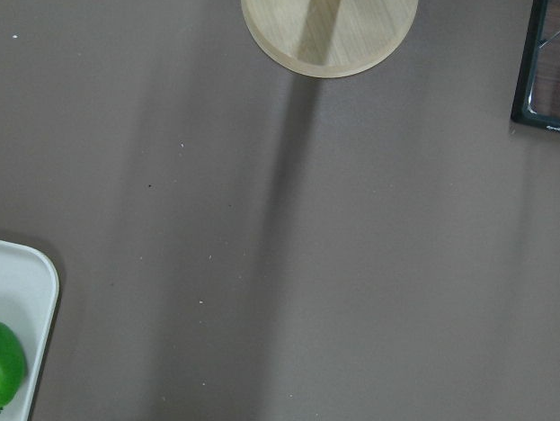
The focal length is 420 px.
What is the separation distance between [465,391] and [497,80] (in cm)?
25.2

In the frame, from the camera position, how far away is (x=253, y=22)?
351mm

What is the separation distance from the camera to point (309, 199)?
34.2 cm

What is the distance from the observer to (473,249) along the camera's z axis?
332 mm

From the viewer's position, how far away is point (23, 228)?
13.74 inches

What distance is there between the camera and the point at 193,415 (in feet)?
1.08

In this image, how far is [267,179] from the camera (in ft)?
1.13

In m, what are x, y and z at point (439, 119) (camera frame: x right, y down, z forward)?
(0.131, -0.075, 0.344)

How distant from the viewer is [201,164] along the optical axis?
0.35 meters

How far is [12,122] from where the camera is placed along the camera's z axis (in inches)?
14.12

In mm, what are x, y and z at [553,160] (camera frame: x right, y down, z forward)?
(222, -40, 336)

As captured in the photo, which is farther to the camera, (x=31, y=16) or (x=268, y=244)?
(x=31, y=16)

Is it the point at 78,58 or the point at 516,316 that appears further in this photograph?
the point at 78,58

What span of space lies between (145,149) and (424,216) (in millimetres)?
238

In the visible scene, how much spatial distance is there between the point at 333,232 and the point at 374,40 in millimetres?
163

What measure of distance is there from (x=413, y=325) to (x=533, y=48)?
0.24 metres

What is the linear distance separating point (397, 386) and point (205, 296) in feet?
0.55

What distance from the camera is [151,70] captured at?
1.175 ft

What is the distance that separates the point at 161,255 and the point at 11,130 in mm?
171

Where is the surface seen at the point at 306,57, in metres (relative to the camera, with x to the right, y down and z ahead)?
(0.022, -0.128, 0.347)

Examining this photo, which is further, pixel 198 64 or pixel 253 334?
pixel 198 64
